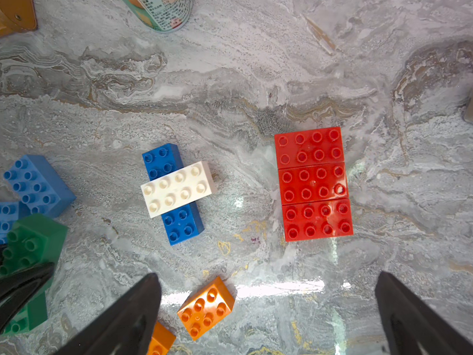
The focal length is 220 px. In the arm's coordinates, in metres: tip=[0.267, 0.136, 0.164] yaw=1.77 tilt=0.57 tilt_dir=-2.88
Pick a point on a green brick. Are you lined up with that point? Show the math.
Green brick: at (30, 317)
Where the gripper would land: (272, 223)
Error right in the picture ≈ -0.255 m
Error up in the picture ≈ -0.092 m
Picture right, in the arm's axes = (cos(yaw), sin(yaw)) = (cos(1.77), sin(1.77)) = (-0.198, 0.980)
Picture up, in the arm's axes = (-sin(yaw), cos(yaw)) = (-0.980, -0.198)
Move = error right · picture right + error up · picture up = -0.255 · (-0.198, 0.980) + (-0.092) · (-0.980, -0.198) = (0.141, -0.232) m
Goal = tip + move = (0.267, 0.136) + (0.141, -0.232) = (0.408, -0.096) m
Distance to move = √(0.141² + (-0.232)²) = 0.271 m
Lined up (within 0.02 m)? 0.271 ≥ 0.02, so no
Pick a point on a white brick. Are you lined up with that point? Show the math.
White brick: at (178, 188)
Where the gripper would land: (272, 223)
Error right in the picture ≈ -0.090 m
Error up in the picture ≈ 0.035 m
Picture right, in the arm's axes = (cos(yaw), sin(yaw)) = (cos(1.77), sin(1.77)) = (-0.198, 0.980)
Picture up, in the arm's axes = (-sin(yaw), cos(yaw)) = (-0.980, -0.198)
Move = error right · picture right + error up · picture up = -0.090 · (-0.198, 0.980) + 0.035 · (-0.980, -0.198) = (-0.016, -0.095) m
Goal = tip + move = (0.267, 0.136) + (-0.016, -0.095) = (0.251, 0.041) m
Distance to move = √((-0.016)² + (-0.095)²) = 0.096 m
Lined up (within 0.02 m)? 0.096 ≥ 0.02, so no
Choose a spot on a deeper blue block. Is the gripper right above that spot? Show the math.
Deeper blue block: at (35, 181)
Where the gripper would land: (272, 223)
Error right in the picture ≈ -0.256 m
Error up in the picture ≈ 0.040 m
Picture right, in the arm's axes = (cos(yaw), sin(yaw)) = (cos(1.77), sin(1.77)) = (-0.198, 0.980)
Picture up, in the arm's axes = (-sin(yaw), cos(yaw)) = (-0.980, -0.198)
Move = error right · picture right + error up · picture up = -0.256 · (-0.198, 0.980) + 0.040 · (-0.980, -0.198) = (0.011, -0.259) m
Goal = tip + move = (0.267, 0.136) + (0.011, -0.259) = (0.278, -0.123) m
Distance to move = √(0.011² + (-0.259)²) = 0.259 m
Lined up (within 0.02 m)? 0.259 ≥ 0.02, so no
